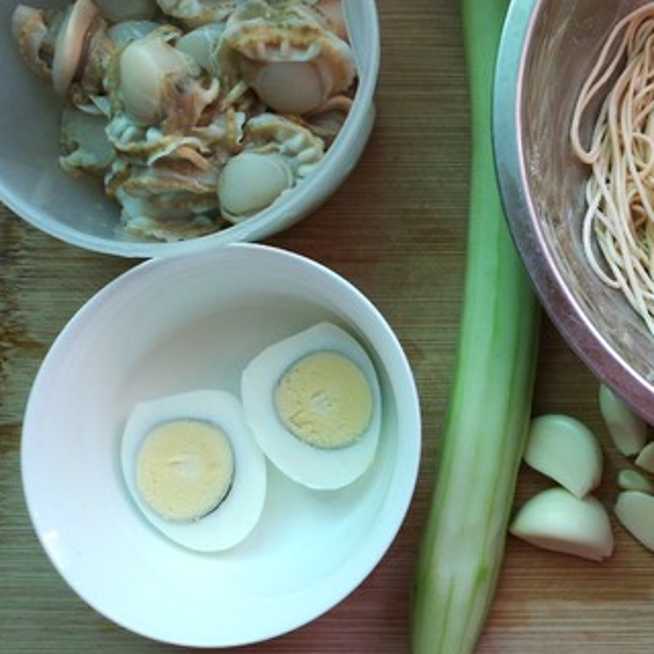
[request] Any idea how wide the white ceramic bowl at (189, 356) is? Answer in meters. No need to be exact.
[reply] 0.12 metres
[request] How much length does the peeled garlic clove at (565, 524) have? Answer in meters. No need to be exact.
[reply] 0.03 metres
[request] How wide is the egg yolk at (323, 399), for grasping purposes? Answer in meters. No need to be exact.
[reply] 0.03 metres
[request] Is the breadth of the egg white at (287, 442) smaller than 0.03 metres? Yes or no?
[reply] No
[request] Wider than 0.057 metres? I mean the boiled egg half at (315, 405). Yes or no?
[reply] No
